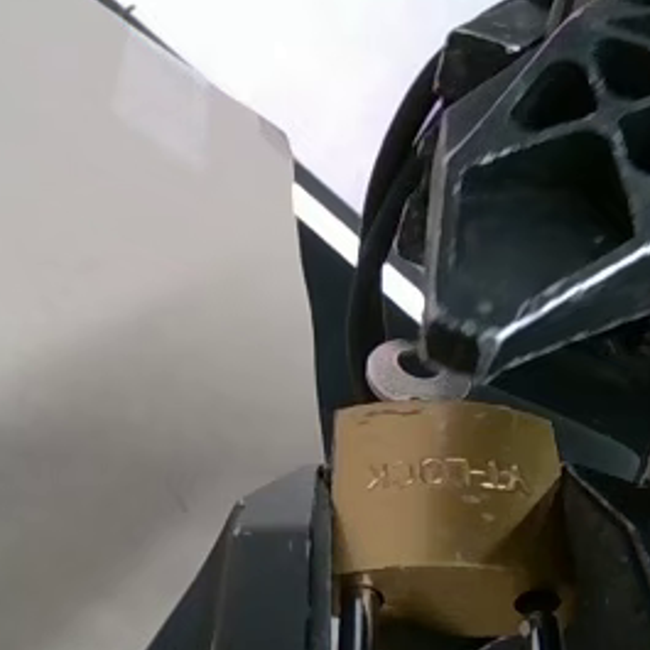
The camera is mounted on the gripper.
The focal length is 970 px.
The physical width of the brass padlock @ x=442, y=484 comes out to 2.1 centimetres.
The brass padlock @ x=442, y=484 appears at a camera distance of 9.2 centimetres.
